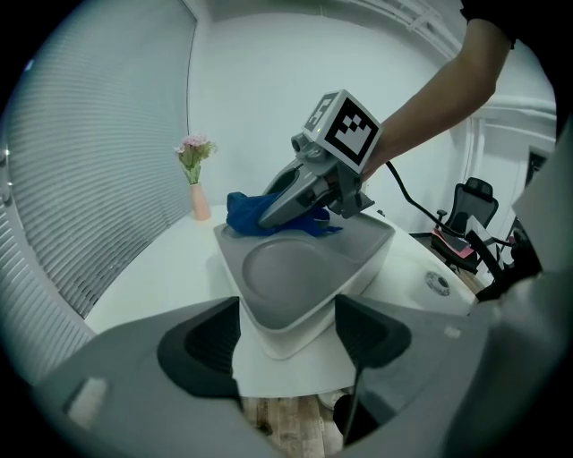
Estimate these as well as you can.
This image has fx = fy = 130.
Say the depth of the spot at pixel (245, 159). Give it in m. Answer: approximately 0.927 m
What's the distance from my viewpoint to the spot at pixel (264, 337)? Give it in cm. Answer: approximately 8.4 cm
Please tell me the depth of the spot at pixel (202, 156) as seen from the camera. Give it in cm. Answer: approximately 39.5 cm
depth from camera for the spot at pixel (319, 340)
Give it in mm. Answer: approximately 142 mm
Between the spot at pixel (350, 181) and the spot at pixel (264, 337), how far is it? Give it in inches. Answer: approximately 6.6 in
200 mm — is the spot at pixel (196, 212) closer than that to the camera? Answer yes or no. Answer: no
